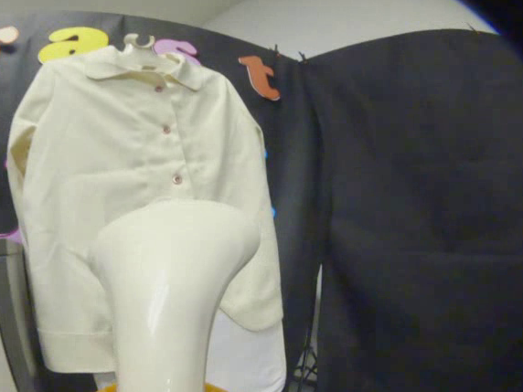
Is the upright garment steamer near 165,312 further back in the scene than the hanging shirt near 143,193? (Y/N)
N
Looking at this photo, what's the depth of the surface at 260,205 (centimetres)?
Around 53.9cm.
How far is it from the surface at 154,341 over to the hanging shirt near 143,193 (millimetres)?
Around 340mm, point to point.
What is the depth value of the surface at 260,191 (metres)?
Approximately 0.552m.
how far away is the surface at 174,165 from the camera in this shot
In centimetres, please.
Depth: 44.8cm.
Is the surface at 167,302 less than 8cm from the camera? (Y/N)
N
